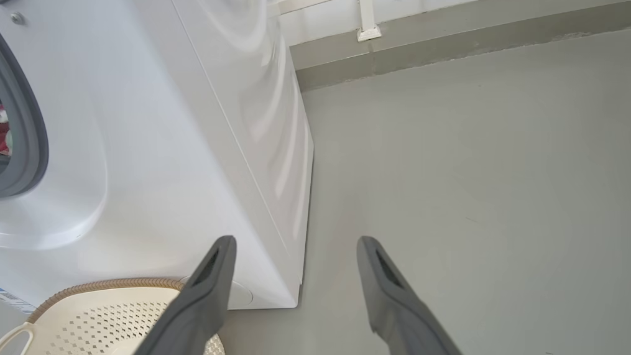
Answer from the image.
Is pixel (34, 236) or pixel (139, 188) the nearer one?
(A) pixel (34, 236)
(B) pixel (139, 188)
B
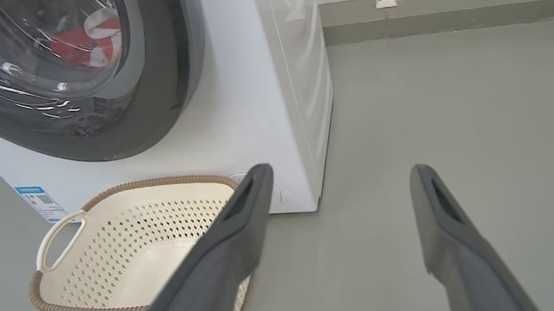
Is pixel (87, 139) or the low kerb at (514, 2) the nearer one?
(A) the low kerb at (514, 2)
(B) pixel (87, 139)
B
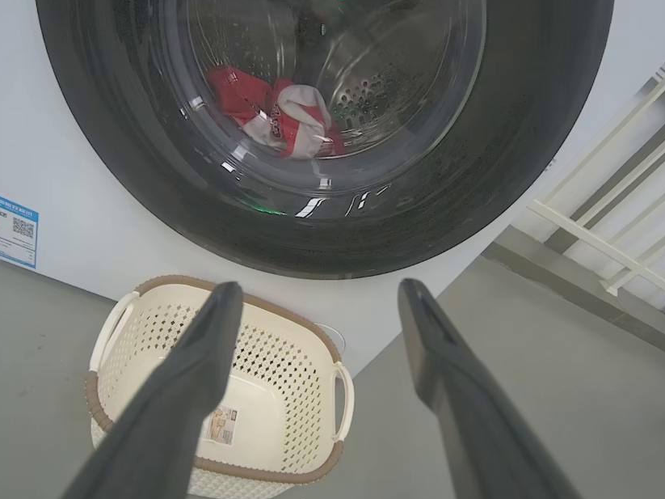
Is pixel (358, 428) or pixel (338, 448) the nearer one?
(A) pixel (358, 428)
(B) pixel (338, 448)
B
